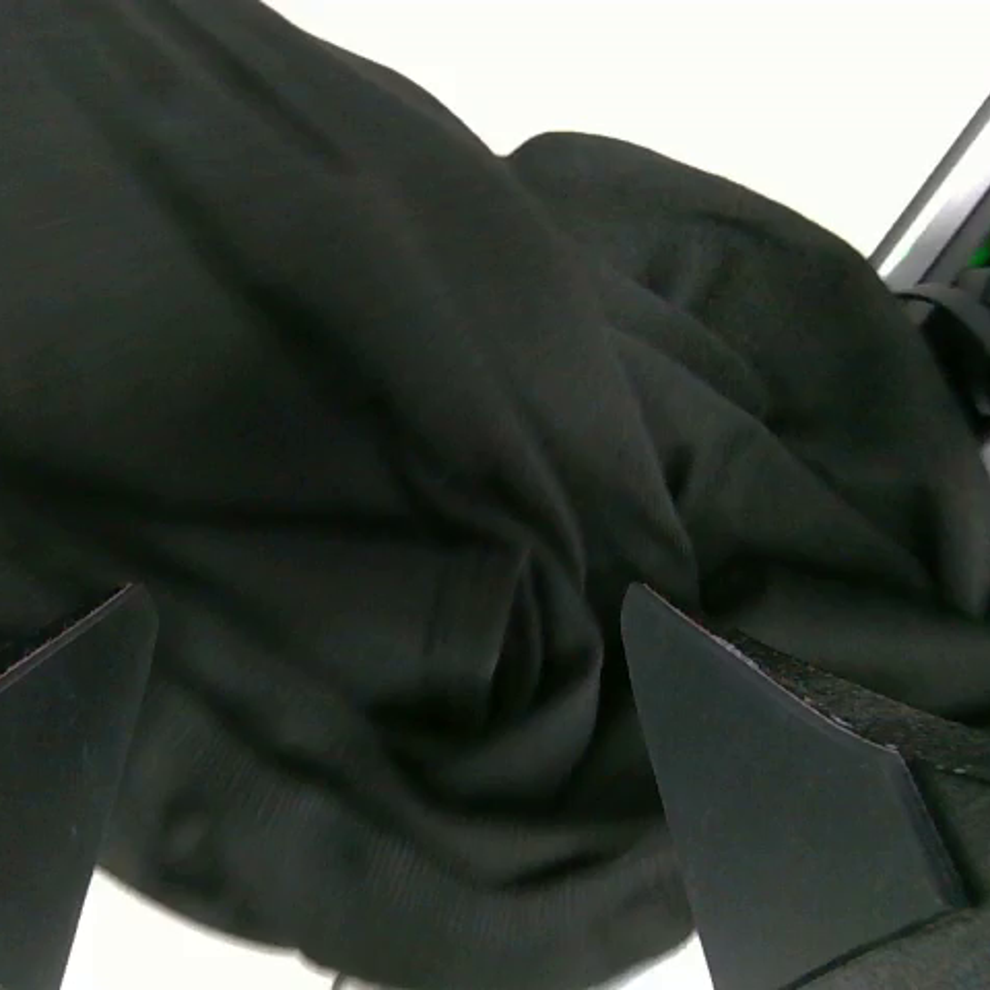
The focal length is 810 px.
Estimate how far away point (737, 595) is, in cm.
20.3
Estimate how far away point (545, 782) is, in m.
0.196
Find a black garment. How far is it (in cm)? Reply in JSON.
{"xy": [139, 289], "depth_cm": 17.3}
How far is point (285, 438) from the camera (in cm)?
18.3
